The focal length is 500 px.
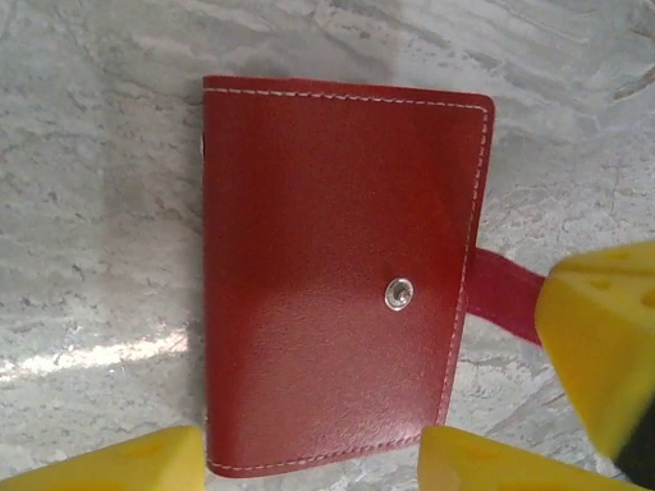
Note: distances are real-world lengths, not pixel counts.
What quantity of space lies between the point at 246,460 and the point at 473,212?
9.3 centimetres

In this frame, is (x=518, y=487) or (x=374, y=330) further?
(x=374, y=330)

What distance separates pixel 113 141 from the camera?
0.117m

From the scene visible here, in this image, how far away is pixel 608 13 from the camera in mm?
177

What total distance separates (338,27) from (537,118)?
3.18 inches

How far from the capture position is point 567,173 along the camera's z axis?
18.9 centimetres

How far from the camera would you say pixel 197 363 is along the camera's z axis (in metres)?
0.142

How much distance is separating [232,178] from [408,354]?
7.2 cm

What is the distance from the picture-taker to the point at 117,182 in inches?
4.71

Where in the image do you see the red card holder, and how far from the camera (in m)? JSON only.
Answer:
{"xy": [337, 278], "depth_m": 0.129}

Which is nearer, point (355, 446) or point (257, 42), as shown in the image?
point (257, 42)

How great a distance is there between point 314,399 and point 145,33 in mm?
101

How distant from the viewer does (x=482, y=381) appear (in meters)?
0.199

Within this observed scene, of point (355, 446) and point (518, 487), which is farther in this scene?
point (355, 446)

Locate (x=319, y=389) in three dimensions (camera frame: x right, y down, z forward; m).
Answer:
(-0.002, 0.039, 0.136)

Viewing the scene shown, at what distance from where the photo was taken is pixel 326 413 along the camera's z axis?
14.0cm

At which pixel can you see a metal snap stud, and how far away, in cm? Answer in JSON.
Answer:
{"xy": [398, 293], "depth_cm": 13.7}

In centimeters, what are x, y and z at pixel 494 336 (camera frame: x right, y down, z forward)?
(6.4, 3.5, 19.5)

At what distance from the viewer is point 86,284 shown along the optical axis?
4.82 inches
